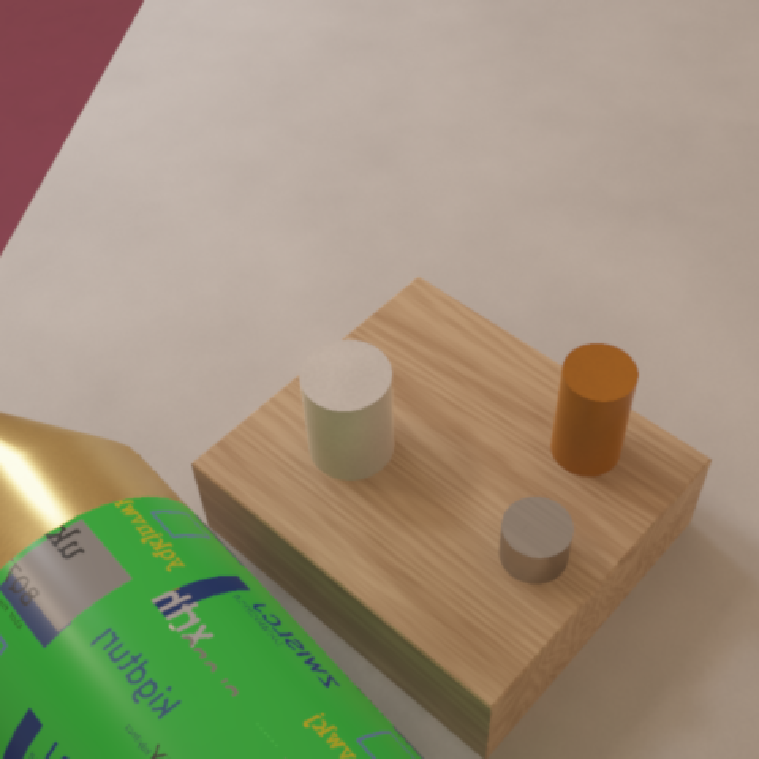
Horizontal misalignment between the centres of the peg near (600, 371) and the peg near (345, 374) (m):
0.059
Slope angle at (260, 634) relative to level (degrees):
39
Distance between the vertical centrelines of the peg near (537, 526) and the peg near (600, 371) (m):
0.034
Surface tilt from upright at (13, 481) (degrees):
85
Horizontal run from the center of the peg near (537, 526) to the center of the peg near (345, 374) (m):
0.054
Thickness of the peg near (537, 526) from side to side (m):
0.016
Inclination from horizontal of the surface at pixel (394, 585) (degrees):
0
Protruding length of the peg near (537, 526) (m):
0.012
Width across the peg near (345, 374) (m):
0.022
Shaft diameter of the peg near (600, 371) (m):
0.018
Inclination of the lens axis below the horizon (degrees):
51
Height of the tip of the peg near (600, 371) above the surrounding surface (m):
0.030
